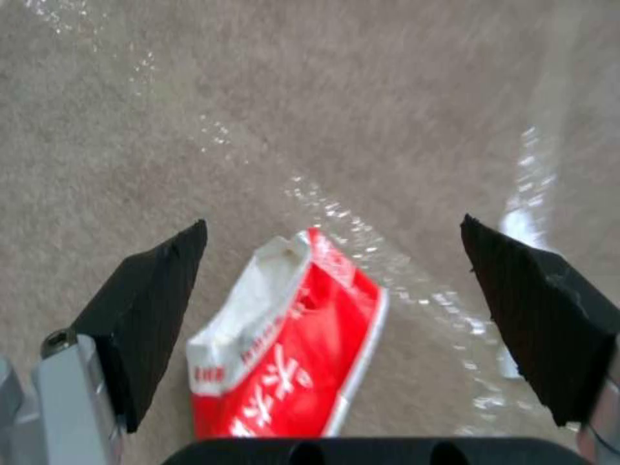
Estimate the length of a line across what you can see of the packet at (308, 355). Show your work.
Real size ≈ 10.6 cm
Edge pixels: (215, 315), (362, 378)
Size in pixels = √((362 - 215)² + (378 - 315)²) = 160 px
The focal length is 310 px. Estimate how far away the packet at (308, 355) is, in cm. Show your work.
Distance = focal length × real size / size in pixels = 310 × 10.6 / 160 = 20.5 cm
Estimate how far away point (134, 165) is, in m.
0.253
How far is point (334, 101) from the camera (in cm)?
31.5
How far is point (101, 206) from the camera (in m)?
0.237
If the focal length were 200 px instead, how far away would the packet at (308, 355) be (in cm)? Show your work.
Distance = focal length × real size / size in pixels = 200 × 10.6 / 160 = 13.2 cm
